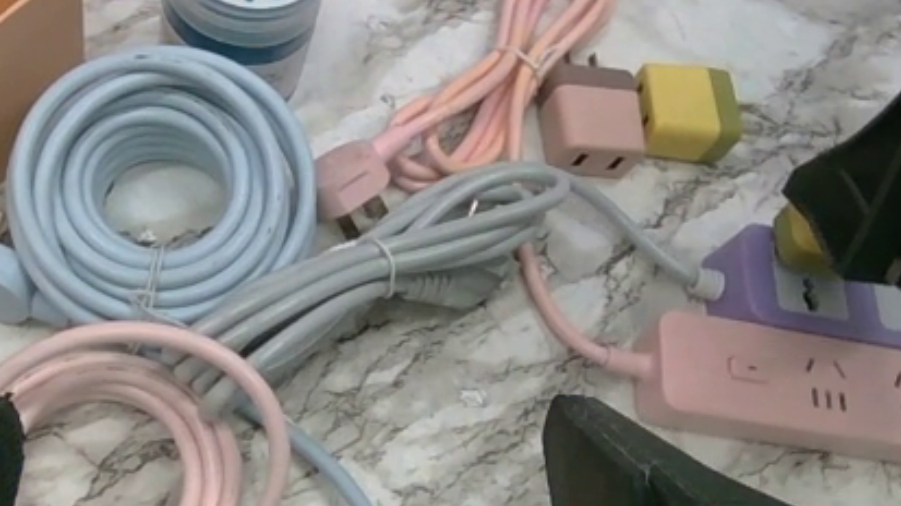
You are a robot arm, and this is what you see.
Q: If this photo were printed on clear film and viewed from the front, would the plug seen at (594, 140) be on the left or right of the pink power strip seen at (753, 384)?
A: left
Q: In a horizontally mirrored copy of this shot, the plug sits on which side of the purple socket strip seen at (779, 297), left or right?
A: right
Q: To tow the purple socket strip seen at (779, 297) further from the centre of the photo, which side of it should the rope be tied to, left or right?
A: right
